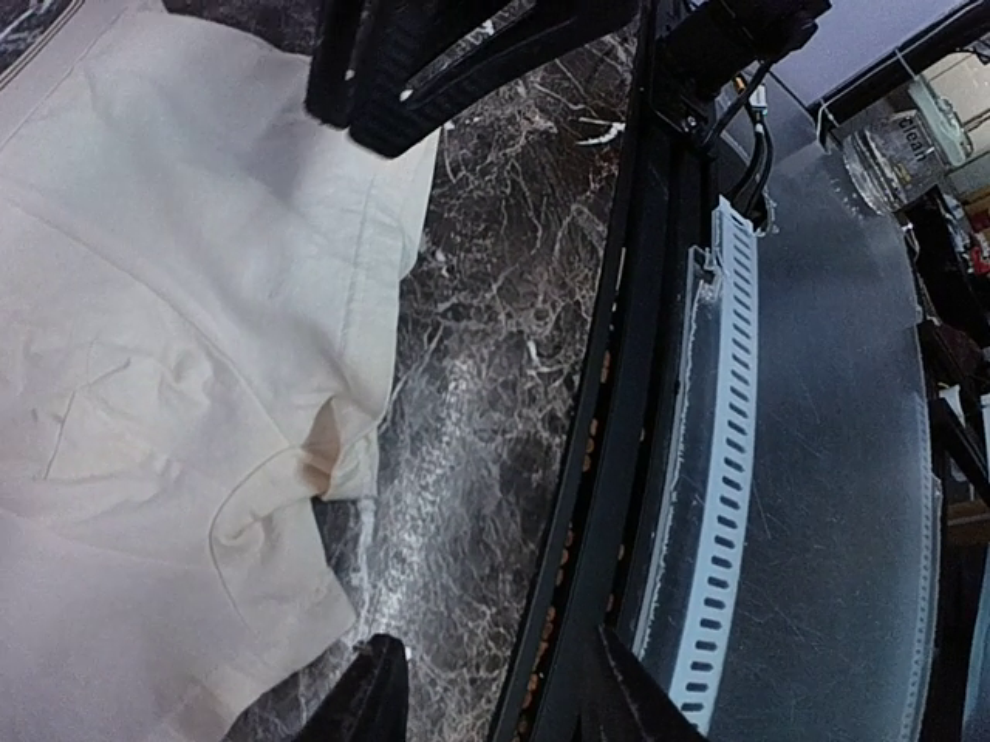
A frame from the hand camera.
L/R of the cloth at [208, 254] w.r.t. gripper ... left
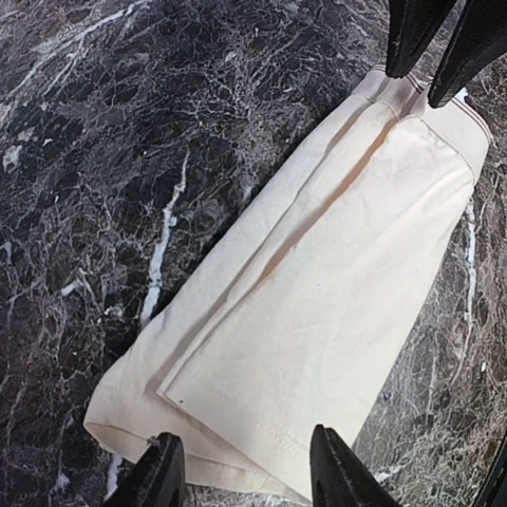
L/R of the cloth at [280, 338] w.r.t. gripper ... right
